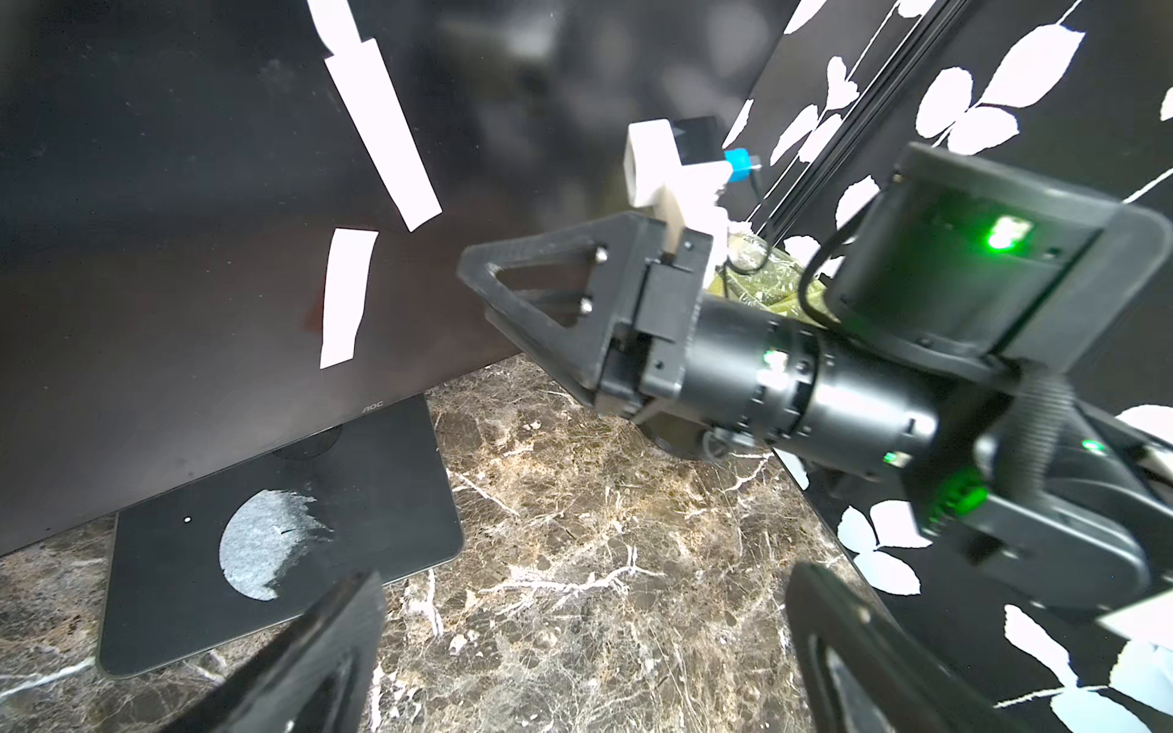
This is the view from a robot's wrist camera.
the white sticky note at pixel (356, 67) distance from lens (meters): 0.153
width of the white sticky note at pixel (356, 67) in scene (meters): 0.019
the thin pale sticky note at pixel (352, 245) z distance from camera (meters): 0.199
